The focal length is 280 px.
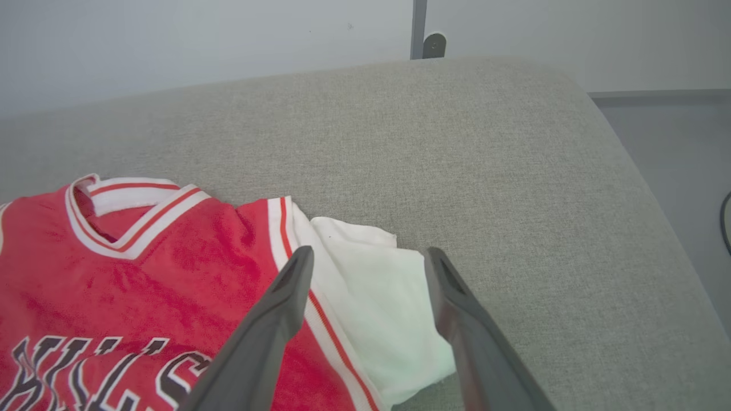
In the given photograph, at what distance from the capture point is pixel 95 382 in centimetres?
14.0

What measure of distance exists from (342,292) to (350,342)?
27 millimetres

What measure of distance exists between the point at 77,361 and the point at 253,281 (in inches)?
4.93

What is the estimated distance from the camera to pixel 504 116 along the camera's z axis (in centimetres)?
26.6

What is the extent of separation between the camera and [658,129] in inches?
28.61

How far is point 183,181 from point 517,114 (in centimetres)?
31.0

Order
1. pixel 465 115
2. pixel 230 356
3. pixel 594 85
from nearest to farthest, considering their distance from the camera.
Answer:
1. pixel 230 356
2. pixel 465 115
3. pixel 594 85

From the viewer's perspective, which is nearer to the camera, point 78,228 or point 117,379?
point 117,379

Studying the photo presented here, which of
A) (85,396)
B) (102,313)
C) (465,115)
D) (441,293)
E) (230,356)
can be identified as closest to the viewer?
(230,356)

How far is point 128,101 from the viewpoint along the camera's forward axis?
0.31 metres

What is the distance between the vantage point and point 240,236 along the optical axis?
176 mm

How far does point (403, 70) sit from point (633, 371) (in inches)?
12.96

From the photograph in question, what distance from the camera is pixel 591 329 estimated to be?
0.18 m

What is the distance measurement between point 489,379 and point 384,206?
0.16 meters

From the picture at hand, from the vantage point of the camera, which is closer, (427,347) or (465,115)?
(427,347)

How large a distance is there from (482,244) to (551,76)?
0.25 metres

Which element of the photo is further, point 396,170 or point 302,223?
point 396,170

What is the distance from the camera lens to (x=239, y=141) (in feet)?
0.84

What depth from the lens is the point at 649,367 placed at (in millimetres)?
166

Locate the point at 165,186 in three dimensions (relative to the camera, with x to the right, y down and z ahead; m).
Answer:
(-0.133, -0.027, 0.184)

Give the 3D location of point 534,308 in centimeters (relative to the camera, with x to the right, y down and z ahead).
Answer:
(11.0, 5.3, 18.1)

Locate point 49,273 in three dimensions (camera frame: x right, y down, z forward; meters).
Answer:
(-0.234, 0.034, 0.197)

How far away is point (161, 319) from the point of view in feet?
0.60
